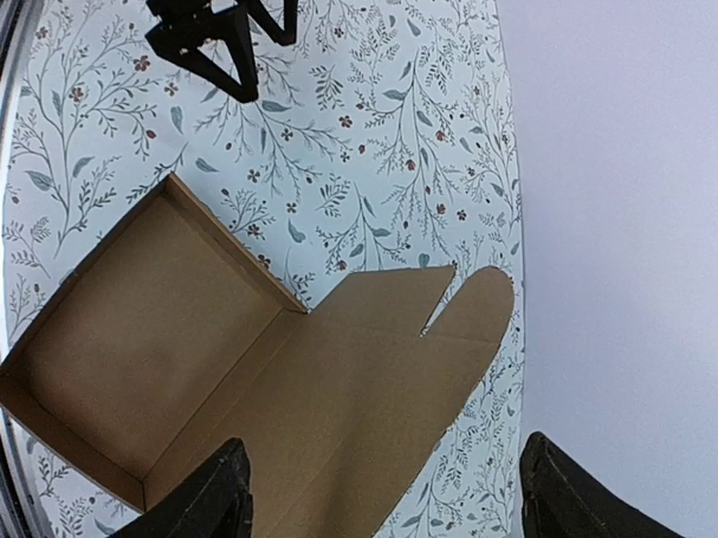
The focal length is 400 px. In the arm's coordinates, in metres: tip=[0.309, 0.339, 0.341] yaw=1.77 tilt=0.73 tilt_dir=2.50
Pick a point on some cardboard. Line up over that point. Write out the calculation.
Cardboard: at (169, 349)
Where the gripper would land: (197, 315)
Gap right in the picture ≈ -0.031 m
Gap up in the picture ≈ -0.032 m
Picture right, in the arm's axes = (cos(yaw), sin(yaw)) = (cos(1.77), sin(1.77)) = (-0.198, 0.980)
Picture up, in the arm's axes = (-sin(yaw), cos(yaw)) = (-0.980, -0.198)
Move = gap right × picture right + gap up × picture up = -0.031 × (-0.198, 0.980) + (-0.032) × (-0.980, -0.198) = (0.037, -0.024) m
Target = tip + move = (0.309, 0.339) + (0.037, -0.024) = (0.346, 0.315) m
Distance to move = √(0.037² + (-0.024)²) = 0.044 m
Lined up already (within 0.02 m)? 0.044 ≥ 0.02, so no
